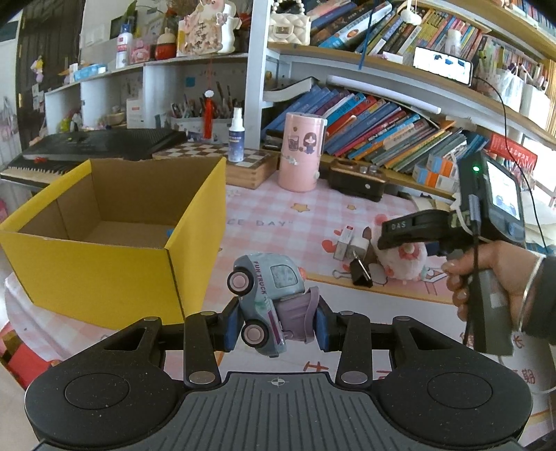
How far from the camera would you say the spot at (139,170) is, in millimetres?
About 333 mm.
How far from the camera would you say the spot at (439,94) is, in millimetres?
About 552 mm.
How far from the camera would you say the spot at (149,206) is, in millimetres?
About 369 mm.
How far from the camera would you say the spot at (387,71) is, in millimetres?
About 519 mm.
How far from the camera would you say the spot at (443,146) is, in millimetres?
About 570 mm.
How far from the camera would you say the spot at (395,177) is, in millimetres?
About 607 mm.
